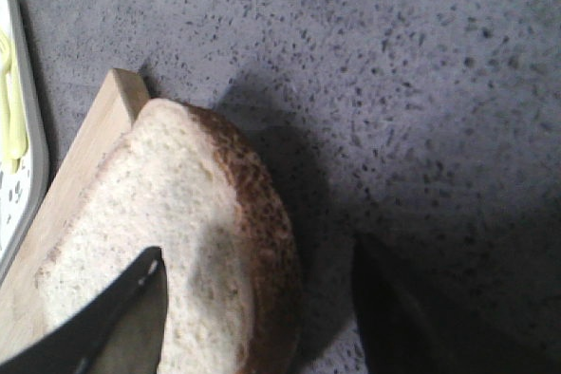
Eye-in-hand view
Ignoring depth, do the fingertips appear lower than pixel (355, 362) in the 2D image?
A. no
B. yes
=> A. no
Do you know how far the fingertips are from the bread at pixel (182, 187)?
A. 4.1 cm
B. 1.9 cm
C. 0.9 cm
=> A. 4.1 cm
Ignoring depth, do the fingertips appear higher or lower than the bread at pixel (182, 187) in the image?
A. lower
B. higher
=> A. lower
